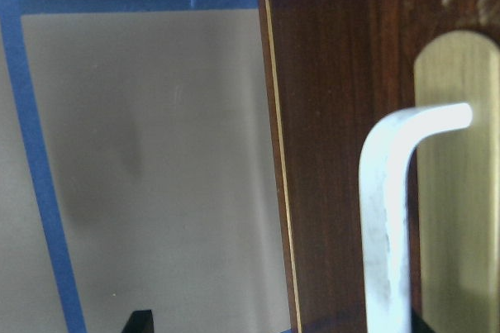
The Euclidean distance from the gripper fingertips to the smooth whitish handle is 0.089 metres.
